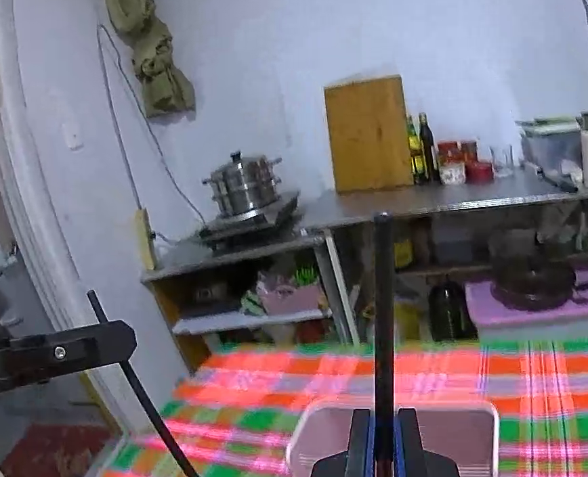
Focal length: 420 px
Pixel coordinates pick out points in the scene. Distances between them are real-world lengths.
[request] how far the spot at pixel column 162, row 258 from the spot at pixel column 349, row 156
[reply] 2.8 ft
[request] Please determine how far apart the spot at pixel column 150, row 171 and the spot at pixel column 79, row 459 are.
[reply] 4.5 ft
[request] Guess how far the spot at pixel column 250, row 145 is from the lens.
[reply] 5.9 ft
